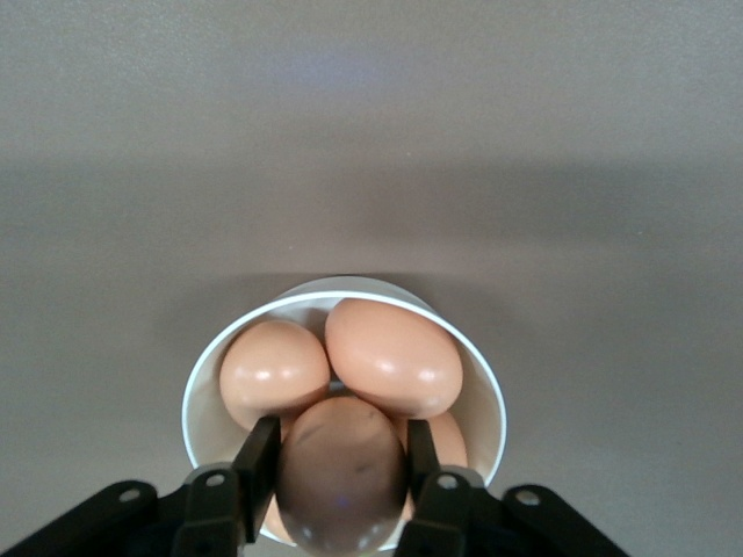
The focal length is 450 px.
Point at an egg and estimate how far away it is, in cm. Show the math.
Location: (390, 354)
Edge pixels: (326, 321), (458, 394)
Span in the image = √((458 − 326)² + (394 − 321)²) = 151 px
Real span ≈ 5.6 cm
Distance from the camera = focal length × real span ÷ span in the image = 450 × 5.6 ÷ 151 = 16.7 cm
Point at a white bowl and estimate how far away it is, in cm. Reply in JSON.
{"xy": [213, 438], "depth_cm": 17.7}
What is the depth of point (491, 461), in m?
0.17
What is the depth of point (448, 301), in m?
0.20
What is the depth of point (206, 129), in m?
0.17
